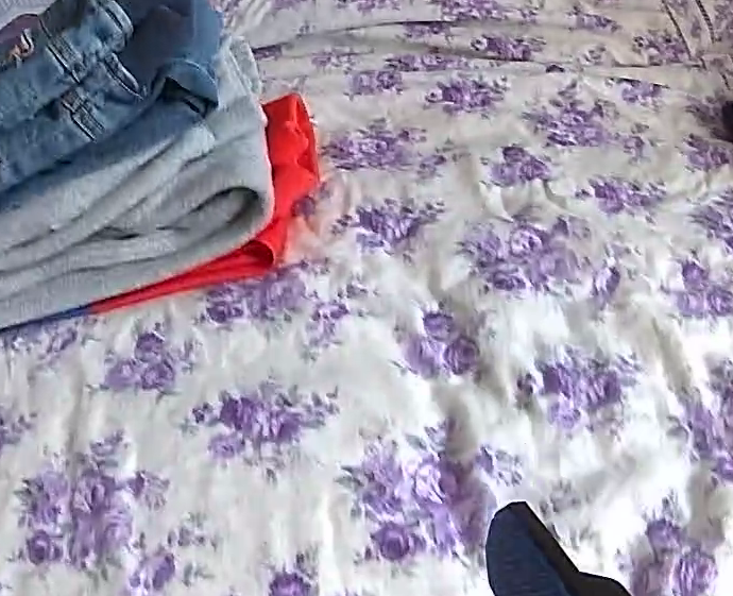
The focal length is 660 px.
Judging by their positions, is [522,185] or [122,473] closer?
[122,473]

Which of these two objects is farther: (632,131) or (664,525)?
(632,131)

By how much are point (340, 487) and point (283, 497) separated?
2.5 cm

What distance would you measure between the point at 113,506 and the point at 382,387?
5.45 inches

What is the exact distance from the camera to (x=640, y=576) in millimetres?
233

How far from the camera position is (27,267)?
353 mm

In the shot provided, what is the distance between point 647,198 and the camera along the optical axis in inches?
16.15

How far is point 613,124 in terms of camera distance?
1.561 ft

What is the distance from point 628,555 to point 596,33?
463 millimetres

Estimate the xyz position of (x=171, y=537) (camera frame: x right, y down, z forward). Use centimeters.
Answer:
(-8.1, 10.3, 25.8)

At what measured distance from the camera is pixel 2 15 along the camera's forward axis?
2.106ft

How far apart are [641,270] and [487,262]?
0.092 m

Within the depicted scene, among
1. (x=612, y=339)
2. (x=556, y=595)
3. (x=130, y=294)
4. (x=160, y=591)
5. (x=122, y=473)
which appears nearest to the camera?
(x=556, y=595)

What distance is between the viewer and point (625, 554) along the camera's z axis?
242mm

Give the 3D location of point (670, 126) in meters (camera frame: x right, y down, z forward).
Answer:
(0.250, -0.136, 0.476)

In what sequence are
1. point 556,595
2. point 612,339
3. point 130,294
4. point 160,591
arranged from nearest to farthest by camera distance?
1. point 556,595
2. point 160,591
3. point 612,339
4. point 130,294

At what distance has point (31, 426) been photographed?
309 mm

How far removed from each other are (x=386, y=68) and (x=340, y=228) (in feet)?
0.658

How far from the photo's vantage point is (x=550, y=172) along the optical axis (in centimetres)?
42.8

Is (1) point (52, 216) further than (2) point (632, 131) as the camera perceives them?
No

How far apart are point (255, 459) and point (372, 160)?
250mm

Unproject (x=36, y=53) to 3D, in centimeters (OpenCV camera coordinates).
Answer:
(-16.5, -13.0, 29.1)

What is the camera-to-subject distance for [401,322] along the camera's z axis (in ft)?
1.130
